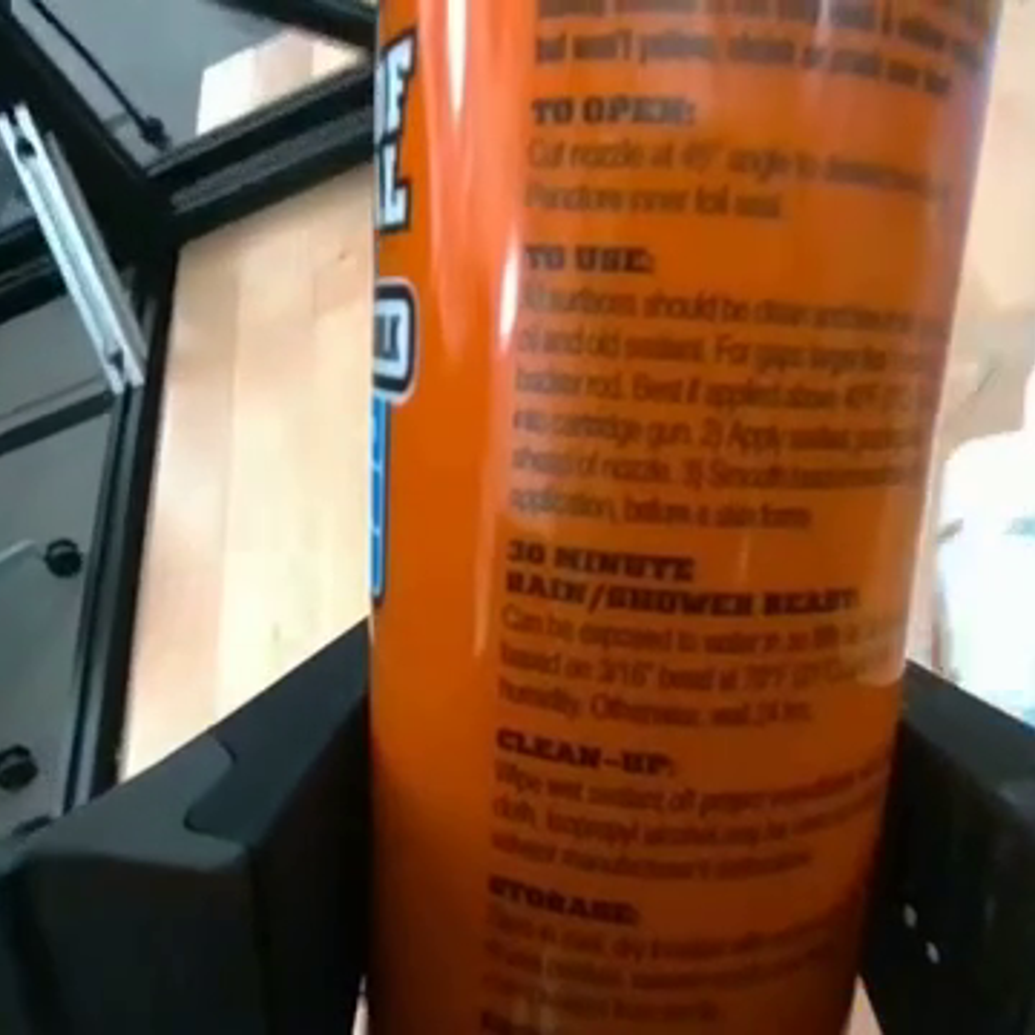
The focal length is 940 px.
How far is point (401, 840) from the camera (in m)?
0.074
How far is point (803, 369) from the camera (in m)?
0.062
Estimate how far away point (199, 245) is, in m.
0.556
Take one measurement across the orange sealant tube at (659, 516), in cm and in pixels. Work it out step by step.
True span ≈ 4.2 cm
Edge pixels: (374, 512), (917, 520)
Span in pixels = √((917 - 374)² + (520 - 512)²) = 543 px
